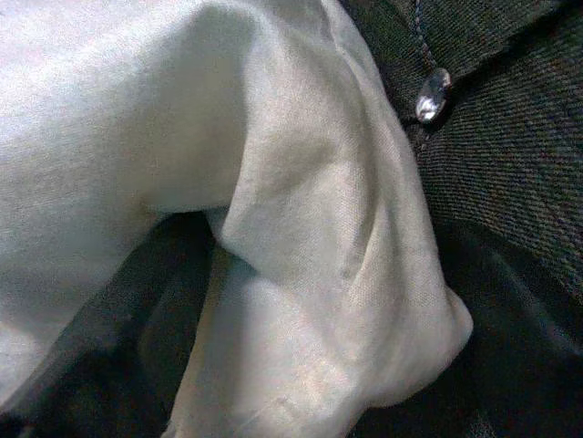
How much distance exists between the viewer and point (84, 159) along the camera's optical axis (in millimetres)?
61

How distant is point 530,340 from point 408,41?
82mm

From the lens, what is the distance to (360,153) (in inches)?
2.70

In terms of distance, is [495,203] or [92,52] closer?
[92,52]

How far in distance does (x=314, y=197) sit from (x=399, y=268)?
2.1 cm

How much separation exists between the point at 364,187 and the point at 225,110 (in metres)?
0.029

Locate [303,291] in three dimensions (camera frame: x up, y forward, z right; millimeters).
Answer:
(-16, 77, 3)

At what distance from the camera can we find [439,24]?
0.307 ft

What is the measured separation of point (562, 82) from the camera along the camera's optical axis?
7.1 centimetres

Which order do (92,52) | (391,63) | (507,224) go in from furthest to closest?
(391,63) → (507,224) → (92,52)

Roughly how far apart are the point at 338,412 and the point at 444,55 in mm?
87

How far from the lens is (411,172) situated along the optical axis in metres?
0.075

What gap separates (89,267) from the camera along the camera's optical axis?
7.4 centimetres

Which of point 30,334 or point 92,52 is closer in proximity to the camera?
point 92,52

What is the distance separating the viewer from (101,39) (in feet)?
0.207

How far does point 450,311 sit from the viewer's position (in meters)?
0.073

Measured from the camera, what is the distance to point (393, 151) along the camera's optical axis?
0.244ft

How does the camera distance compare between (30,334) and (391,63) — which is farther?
(391,63)

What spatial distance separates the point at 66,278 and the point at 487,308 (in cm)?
8.5

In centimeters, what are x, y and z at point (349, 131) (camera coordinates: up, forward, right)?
(1.5, 6.8, 1.1)

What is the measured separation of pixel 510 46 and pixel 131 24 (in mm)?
75

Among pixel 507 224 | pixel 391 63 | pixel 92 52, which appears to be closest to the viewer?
pixel 92 52

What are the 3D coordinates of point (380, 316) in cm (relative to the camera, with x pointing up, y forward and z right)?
(-1.8, 6.7, 1.6)
